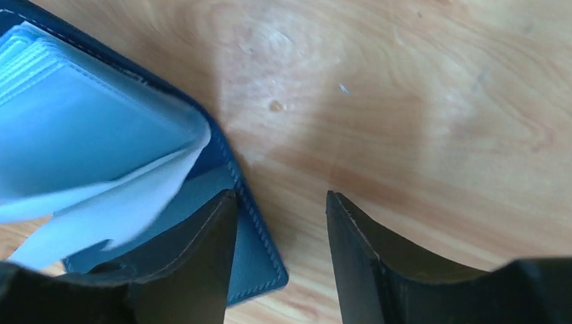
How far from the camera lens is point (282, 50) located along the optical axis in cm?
13.8

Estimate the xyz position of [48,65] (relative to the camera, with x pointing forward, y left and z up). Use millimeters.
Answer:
(102, 67, 27)

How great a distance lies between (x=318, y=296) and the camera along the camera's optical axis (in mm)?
167

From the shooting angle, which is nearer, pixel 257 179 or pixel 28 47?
pixel 28 47

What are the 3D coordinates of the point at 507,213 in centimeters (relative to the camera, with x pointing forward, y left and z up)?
(13.6, -8.3, -1.9)

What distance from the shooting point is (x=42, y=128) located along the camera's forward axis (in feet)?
0.380

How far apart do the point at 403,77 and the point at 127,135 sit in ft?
0.330

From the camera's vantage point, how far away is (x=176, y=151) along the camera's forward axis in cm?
14.2

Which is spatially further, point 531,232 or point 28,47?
point 531,232

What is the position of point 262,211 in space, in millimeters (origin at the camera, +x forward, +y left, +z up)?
(161, 10, -22)

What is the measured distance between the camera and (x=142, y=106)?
0.404 ft

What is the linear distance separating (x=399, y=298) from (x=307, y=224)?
0.310ft

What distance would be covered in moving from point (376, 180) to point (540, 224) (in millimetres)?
62

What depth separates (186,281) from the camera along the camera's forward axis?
0.262 ft

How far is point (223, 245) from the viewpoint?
0.400ft

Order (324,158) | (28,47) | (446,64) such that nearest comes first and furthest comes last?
(28,47)
(446,64)
(324,158)

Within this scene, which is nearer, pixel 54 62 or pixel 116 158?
pixel 54 62

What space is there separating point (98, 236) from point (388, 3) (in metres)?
0.127

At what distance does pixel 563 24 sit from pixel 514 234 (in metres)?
0.075

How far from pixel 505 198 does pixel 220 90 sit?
0.117 metres

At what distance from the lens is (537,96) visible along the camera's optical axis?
0.122 m

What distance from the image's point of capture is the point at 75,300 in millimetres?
44

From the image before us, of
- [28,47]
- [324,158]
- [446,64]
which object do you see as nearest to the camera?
[28,47]
